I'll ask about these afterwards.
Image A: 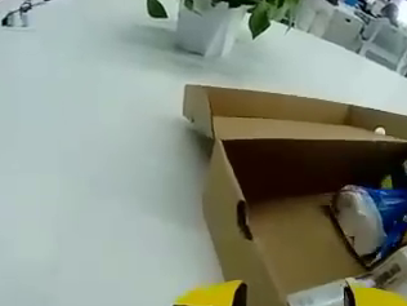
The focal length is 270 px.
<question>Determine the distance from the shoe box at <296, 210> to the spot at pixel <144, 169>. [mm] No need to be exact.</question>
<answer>177 mm.</answer>
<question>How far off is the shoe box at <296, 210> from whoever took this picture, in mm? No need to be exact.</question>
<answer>284 mm.</answer>
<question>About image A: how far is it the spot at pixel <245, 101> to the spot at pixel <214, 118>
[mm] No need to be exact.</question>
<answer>55 mm.</answer>
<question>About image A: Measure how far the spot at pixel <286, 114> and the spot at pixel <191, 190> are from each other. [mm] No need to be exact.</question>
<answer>197 mm.</answer>
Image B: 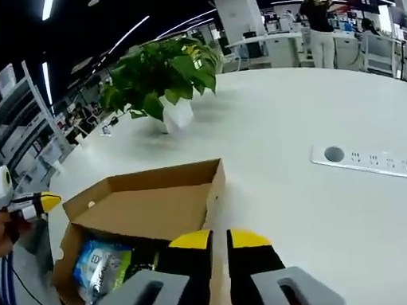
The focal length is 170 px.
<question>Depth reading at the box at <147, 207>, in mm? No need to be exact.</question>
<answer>271 mm.</answer>
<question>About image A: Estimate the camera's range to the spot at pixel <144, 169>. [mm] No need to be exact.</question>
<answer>304 mm.</answer>
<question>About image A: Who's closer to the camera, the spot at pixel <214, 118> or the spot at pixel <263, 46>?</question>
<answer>The spot at pixel <214, 118>.</answer>
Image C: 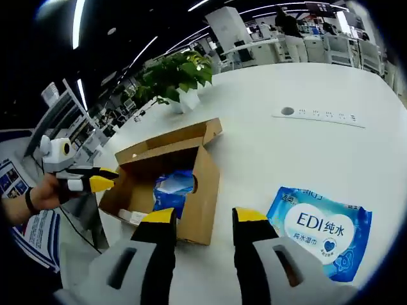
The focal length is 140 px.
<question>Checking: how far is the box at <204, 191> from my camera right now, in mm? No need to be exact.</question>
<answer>210 mm.</answer>
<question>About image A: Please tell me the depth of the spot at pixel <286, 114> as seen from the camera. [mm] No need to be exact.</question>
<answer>394 mm.</answer>
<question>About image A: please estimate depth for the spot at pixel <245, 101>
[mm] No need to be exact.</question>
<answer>371 mm.</answer>
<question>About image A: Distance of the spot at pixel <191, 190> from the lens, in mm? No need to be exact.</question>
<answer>293 mm.</answer>
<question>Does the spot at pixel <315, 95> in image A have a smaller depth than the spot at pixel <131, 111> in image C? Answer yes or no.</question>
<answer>Yes.</answer>
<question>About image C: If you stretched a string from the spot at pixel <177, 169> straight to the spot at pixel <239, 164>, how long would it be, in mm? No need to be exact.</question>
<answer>136 mm.</answer>
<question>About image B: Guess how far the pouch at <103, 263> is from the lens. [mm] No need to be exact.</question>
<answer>193 mm.</answer>
